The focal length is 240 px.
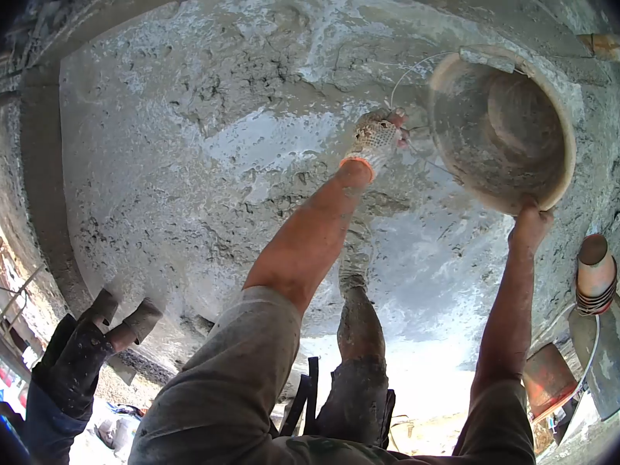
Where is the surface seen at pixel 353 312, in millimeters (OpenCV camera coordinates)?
(105, 195, 553)

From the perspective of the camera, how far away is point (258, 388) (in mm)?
149

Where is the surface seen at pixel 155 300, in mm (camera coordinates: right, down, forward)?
(-673, 297, 849)

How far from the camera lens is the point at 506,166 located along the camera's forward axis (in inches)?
14.00

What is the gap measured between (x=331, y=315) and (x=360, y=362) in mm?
467

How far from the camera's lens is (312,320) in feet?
2.789

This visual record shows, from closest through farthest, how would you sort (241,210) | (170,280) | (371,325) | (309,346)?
(371,325) → (241,210) → (170,280) → (309,346)

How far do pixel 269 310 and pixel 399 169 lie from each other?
0.486 meters

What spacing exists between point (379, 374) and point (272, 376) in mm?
267

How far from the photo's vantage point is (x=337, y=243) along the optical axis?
0.301m

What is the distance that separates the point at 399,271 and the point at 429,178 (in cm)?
30.2

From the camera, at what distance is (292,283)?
10.18 inches

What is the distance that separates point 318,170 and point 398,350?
0.879 metres

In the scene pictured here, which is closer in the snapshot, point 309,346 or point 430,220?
point 430,220

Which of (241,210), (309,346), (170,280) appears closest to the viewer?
(241,210)

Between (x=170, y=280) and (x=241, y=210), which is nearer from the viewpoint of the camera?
(x=241, y=210)

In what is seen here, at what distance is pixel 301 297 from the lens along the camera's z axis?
0.870 feet

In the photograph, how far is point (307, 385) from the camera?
406mm

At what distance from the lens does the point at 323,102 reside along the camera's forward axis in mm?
510

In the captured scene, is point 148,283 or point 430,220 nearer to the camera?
point 430,220

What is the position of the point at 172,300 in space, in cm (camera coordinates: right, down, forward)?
(-56.6, 28.2, 83.6)

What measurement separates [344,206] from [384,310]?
2.090ft

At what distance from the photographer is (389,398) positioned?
337 mm
